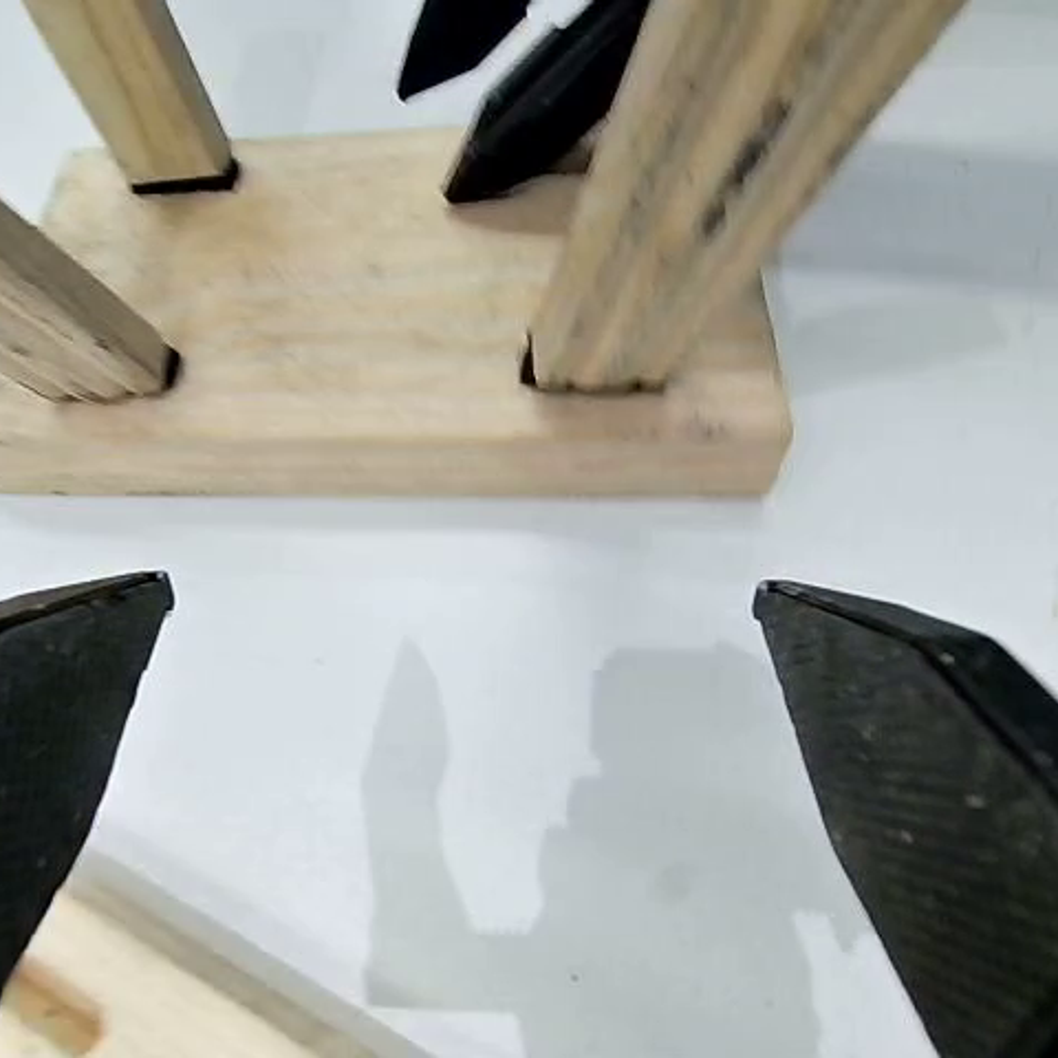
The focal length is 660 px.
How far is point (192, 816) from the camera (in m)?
0.172
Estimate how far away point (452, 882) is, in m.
0.162
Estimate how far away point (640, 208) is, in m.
0.121
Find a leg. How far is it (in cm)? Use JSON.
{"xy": [746, 100], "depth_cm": 9.9}
